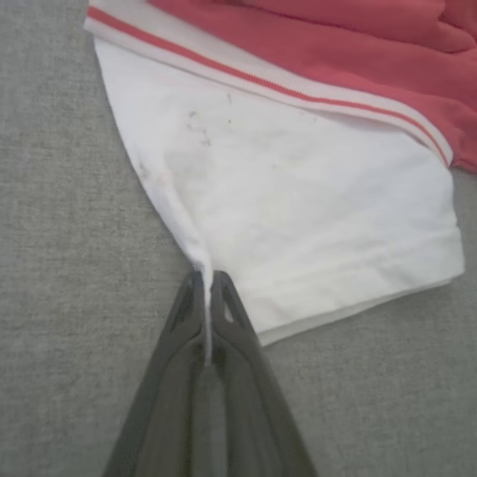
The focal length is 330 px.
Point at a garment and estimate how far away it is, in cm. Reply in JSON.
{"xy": [299, 194], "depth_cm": 11.7}
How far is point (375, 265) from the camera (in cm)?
11.2
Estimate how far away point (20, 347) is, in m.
0.08
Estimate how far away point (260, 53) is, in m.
0.13
